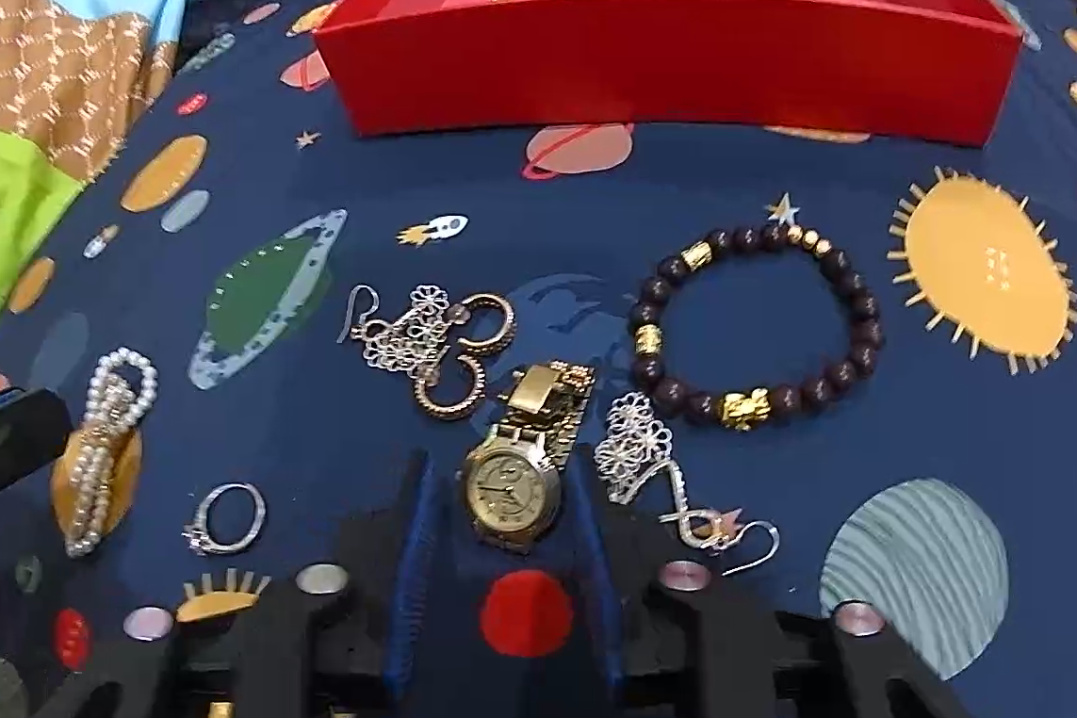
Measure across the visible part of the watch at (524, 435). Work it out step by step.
True size ≈ 4.0 cm
Endpoints: (495, 544), (544, 363)
Size in pixels = √((544 − 495)² + (544 − 363)²) = 188 px
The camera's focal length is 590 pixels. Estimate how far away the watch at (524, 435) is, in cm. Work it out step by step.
Depth = focal length × true size ÷ size in pixels = 590 × 4.0 ÷ 188 = 12.6 cm
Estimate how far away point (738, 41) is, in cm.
14.9
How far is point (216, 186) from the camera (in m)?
0.224
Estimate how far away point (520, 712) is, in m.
0.099
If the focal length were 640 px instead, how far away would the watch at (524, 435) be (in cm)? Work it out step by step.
Depth = focal length × true size ÷ size in pixels = 640 × 4.0 ÷ 188 = 13.6 cm
